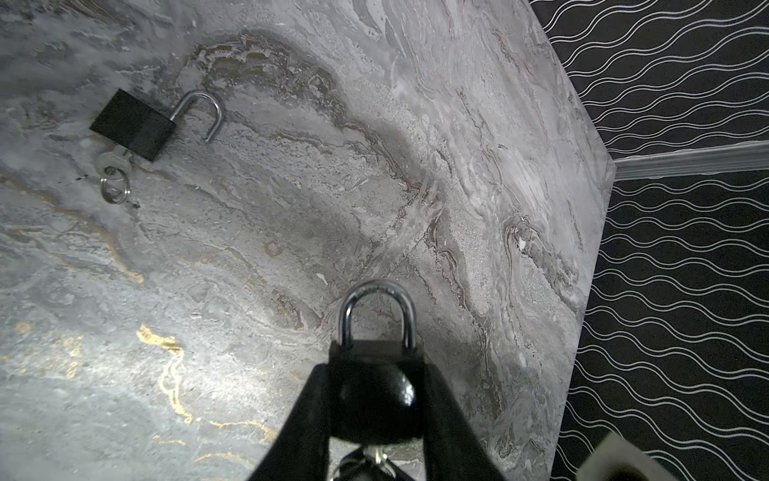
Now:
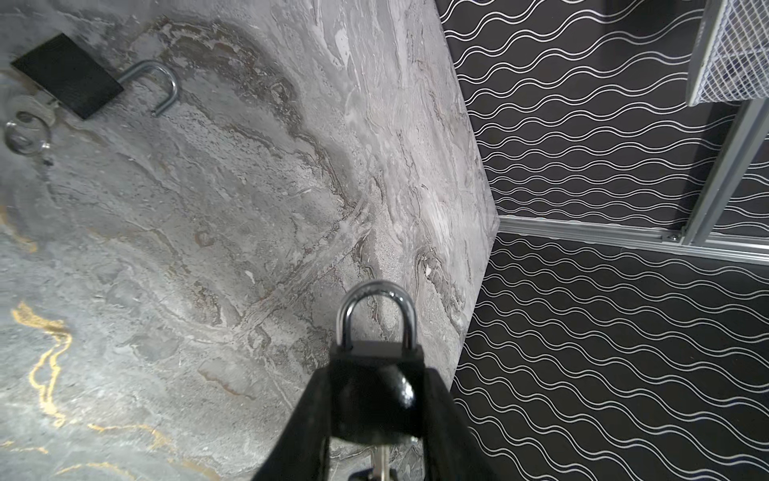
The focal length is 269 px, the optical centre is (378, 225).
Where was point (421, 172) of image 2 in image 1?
[495, 130]
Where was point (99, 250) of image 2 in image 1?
[189, 273]
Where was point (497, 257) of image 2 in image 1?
[618, 212]
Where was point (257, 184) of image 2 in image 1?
[312, 186]
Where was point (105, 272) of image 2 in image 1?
[197, 292]
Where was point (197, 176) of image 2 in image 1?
[255, 190]
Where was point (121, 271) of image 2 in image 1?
[209, 289]
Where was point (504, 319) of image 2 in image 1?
[638, 290]
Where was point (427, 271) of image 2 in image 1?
[520, 244]
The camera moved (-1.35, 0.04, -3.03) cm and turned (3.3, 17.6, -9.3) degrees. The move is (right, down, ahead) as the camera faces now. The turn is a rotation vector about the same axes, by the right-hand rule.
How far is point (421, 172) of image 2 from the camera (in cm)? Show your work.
Same point in image 1: (495, 130)
Lens distortion: small
With the camera's turn undone = (495, 130) rotated by (-3.3, -17.6, 9.3) degrees = (416, 166)
Shift in y = 166 - 172 = -6 px, too small to triangulate
Depth by eye ~ 44.5 cm
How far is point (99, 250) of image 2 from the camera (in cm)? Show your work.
Same point in image 1: (189, 273)
Lens distortion: small
With the camera's turn undone = (189, 273) rotated by (-3.3, -17.6, 9.3) degrees = (12, 258)
Shift in x = 12 - 99 = -87 px
Pixels from centre = 12 - 378 = -366 px
Depth = (focal length * move right - pixels from centre * move ahead) / shift = (269 * (-1.35) - (-366) * (-3.03)) / (-87) = (-363.15 - 1108.98) / (-87) = -1472.13 / (-87) = 16.9 cm
